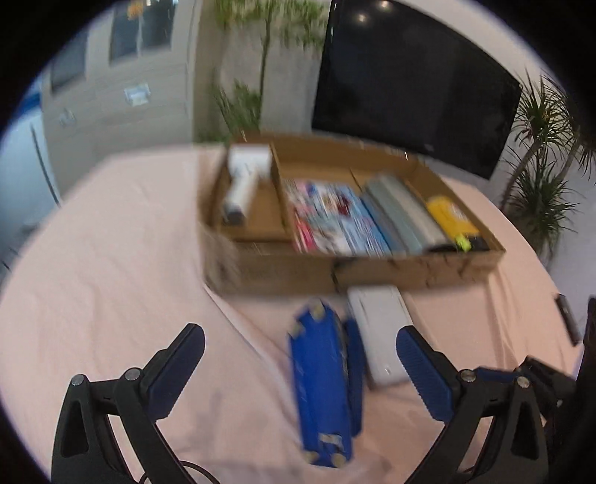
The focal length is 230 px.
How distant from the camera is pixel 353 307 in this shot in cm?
22.5

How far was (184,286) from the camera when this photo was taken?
0.787ft

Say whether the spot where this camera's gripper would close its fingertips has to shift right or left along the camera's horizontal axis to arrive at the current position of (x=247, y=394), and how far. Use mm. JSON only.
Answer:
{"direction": "left", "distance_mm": 44}

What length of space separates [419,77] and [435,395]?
1.04m

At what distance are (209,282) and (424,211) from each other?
0.915 feet

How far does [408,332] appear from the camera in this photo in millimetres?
94

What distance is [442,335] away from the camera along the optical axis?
0.24 metres

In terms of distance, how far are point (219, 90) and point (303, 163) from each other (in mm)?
740

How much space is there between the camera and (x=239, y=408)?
0.16m

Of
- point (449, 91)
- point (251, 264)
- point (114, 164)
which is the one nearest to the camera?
point (251, 264)

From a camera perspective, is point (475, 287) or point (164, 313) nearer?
point (164, 313)

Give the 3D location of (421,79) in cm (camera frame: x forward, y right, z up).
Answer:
(62.7, 49.4, 70.3)

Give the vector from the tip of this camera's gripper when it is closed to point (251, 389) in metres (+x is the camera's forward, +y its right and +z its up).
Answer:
(0.045, -0.042, -0.085)

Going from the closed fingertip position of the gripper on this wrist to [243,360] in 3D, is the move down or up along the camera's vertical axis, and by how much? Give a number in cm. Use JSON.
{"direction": "down", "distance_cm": 6.5}

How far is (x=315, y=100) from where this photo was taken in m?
0.73

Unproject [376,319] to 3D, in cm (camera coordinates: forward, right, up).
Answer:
(21.5, 7.7, -6.5)

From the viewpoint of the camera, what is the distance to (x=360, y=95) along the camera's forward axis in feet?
2.33

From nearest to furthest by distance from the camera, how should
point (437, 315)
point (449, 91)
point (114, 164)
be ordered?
point (437, 315) → point (114, 164) → point (449, 91)

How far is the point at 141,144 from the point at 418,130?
1127 mm

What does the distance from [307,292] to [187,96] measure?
75.9 cm

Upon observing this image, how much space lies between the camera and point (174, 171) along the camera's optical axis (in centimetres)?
43.0

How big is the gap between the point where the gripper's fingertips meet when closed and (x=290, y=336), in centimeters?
9.0

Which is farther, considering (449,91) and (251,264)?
(449,91)

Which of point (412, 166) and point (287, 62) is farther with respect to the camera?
point (287, 62)

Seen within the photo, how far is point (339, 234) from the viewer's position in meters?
0.30

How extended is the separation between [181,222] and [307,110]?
942 mm

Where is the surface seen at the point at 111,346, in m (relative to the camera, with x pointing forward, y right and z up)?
(0.170, -0.199, -0.098)
